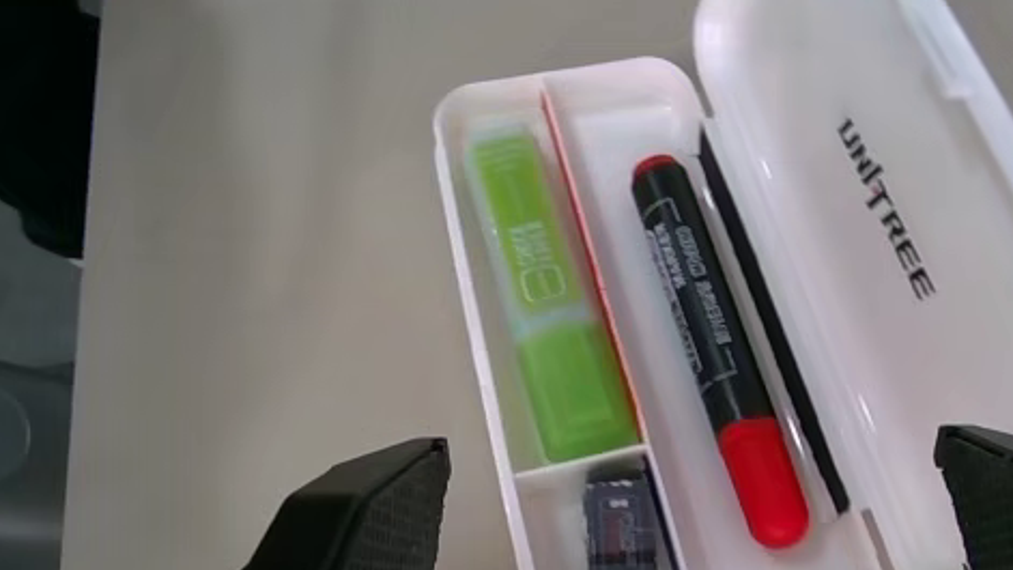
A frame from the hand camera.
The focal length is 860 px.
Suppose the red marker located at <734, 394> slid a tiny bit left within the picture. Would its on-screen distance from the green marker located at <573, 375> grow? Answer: no
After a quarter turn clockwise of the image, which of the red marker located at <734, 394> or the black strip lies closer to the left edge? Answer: the red marker
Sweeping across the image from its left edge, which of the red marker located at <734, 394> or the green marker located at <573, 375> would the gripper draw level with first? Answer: the green marker
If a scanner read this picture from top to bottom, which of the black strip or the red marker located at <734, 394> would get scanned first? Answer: the black strip
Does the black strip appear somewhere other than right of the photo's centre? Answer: no
